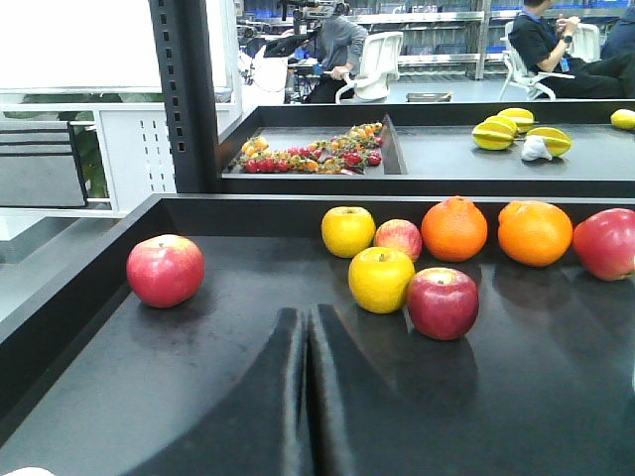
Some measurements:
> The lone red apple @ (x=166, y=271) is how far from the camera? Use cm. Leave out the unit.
60.5
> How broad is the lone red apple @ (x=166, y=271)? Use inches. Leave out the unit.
3.8
